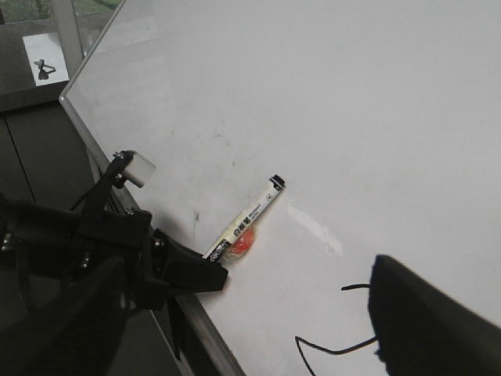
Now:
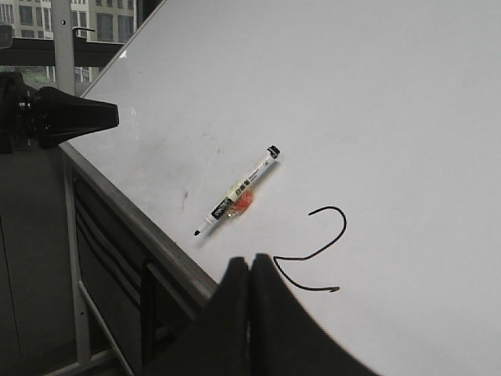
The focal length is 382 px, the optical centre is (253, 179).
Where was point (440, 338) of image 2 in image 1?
out of view
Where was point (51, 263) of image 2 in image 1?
hidden
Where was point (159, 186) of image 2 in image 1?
[169, 198]
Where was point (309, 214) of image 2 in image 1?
[342, 288]
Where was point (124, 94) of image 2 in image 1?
[132, 61]
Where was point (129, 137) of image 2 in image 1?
[138, 122]
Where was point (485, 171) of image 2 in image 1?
out of view
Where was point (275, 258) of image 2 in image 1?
[298, 341]
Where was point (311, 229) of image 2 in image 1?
[344, 311]
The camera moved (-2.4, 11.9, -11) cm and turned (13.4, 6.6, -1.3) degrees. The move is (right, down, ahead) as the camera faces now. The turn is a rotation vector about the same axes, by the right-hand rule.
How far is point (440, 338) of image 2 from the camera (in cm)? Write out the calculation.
Same point in image 1: out of view, so can't triangulate
Estimated depth ≈ 27.4 cm
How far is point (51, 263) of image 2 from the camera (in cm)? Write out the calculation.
Same point in image 1: hidden, so can't triangulate
Estimated depth ≈ 109.8 cm
